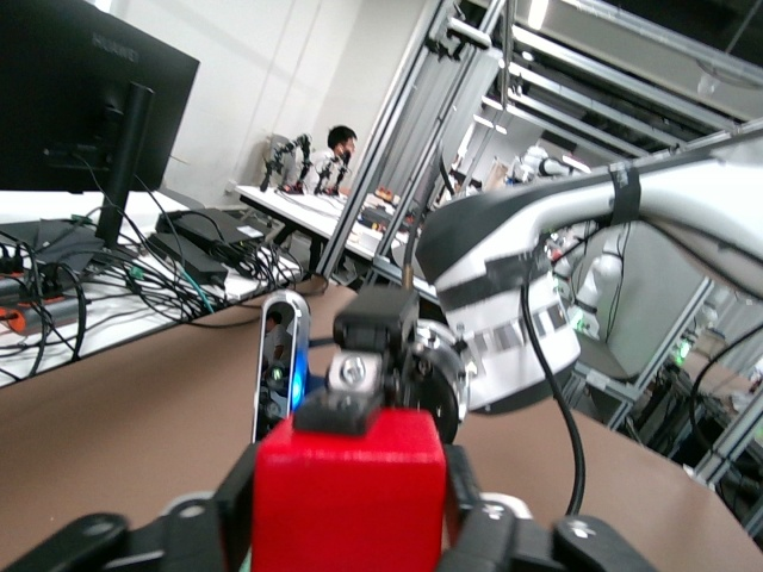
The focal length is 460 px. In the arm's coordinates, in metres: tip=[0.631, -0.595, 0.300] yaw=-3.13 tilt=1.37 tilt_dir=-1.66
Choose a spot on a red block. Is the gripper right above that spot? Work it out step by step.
Red block: at (349, 489)
Spot straight below the gripper: (356, 465)
Error right in the picture ≈ -0.011 m
Error up in the picture ≈ -0.047 m
Picture right, in the arm's axes = (cos(yaw), sin(yaw)) = (cos(-3.13), sin(-3.13)) = (-1.000, -0.012)
Picture up, in the arm's axes = (-sin(yaw), cos(yaw)) = (0.012, -1.000)
Move = error right × picture right + error up × picture up = -0.011 × (-1.000, -0.012) + (-0.047) × (0.012, -1.000) = (0.010, 0.047) m
New position = tip + move = (0.631, -0.595) + (0.010, 0.047) = (0.641, -0.548) m
Length of the move = √(0.010² + 0.047²) = 0.048 m
Lined up (within 0.02 m)? 0.048 ≥ 0.02, so no
